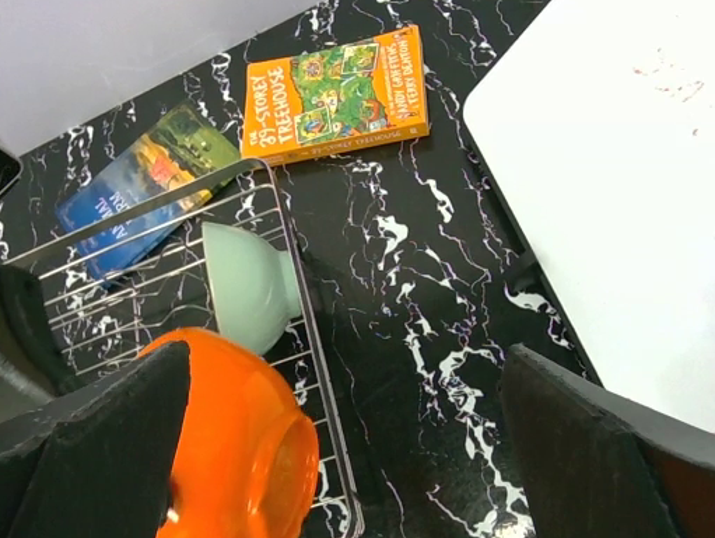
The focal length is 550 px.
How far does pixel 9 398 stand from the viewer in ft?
0.583

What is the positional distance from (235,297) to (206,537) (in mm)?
221

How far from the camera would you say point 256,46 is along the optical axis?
0.691m

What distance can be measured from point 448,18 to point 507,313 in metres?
0.355

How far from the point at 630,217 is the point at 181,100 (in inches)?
21.34

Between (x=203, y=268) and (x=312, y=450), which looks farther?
(x=203, y=268)

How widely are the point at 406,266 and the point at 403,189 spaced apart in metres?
0.083

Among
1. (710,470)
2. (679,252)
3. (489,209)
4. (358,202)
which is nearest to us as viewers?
(710,470)

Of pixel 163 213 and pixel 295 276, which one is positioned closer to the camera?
pixel 295 276

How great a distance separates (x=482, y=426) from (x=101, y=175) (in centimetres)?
52.3

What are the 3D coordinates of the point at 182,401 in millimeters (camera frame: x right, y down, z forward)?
(-46, 35, 143)

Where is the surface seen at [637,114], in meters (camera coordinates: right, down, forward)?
(0.192, -0.106, 0.382)

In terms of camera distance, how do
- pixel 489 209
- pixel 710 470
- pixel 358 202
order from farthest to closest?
pixel 358 202 > pixel 489 209 > pixel 710 470

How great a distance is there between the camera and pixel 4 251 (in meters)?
0.663

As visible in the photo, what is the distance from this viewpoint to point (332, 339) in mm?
485

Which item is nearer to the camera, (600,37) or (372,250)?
(600,37)

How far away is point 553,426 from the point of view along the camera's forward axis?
0.111 metres

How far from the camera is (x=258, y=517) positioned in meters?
0.197

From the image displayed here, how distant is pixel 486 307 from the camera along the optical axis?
45.7 centimetres

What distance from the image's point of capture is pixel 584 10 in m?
0.422

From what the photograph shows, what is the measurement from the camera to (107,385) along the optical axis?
0.109 metres

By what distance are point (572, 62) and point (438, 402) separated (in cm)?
28.3

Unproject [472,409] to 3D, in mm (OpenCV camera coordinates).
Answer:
(89, 109, 424)
